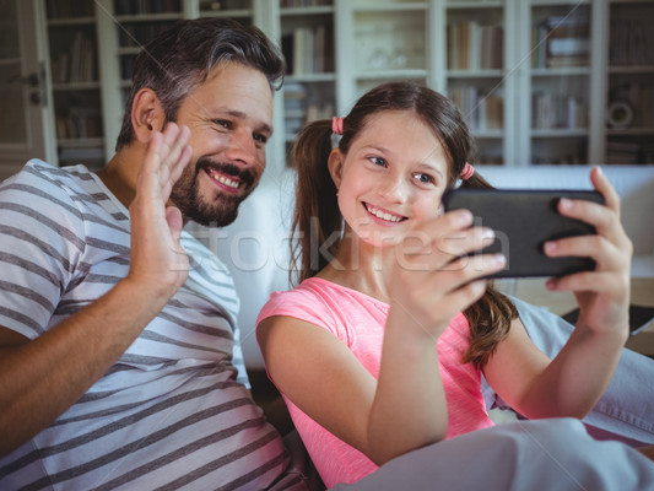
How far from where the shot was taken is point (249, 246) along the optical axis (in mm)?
1226

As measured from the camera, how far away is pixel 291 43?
9.00 ft

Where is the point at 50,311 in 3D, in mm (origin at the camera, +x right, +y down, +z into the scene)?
(-281, 67, 586)

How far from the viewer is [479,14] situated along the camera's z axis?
2.83 metres

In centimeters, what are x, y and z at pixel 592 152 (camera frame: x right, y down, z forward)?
(135, -47, 287)

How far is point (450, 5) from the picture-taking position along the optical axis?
273 cm

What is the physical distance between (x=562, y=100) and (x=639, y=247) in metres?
1.47

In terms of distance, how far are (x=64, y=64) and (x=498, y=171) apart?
7.04ft

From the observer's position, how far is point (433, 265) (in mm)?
388

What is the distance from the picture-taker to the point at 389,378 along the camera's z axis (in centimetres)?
43

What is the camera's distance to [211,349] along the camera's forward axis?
0.74 metres

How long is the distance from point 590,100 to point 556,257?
276 cm

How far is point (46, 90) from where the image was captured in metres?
2.34

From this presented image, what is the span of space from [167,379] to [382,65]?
2.33 meters

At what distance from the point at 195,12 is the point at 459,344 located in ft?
8.30

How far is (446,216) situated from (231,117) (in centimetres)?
53

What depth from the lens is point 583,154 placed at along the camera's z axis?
296 cm

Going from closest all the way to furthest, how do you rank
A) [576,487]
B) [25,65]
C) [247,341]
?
[576,487] < [247,341] < [25,65]

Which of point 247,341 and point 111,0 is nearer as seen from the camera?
point 247,341

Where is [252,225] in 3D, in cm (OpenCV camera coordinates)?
(-16, -4, 123)

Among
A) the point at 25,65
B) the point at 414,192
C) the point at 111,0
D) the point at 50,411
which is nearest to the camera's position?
the point at 50,411

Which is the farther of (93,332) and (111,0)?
(111,0)

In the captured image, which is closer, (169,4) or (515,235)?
(515,235)
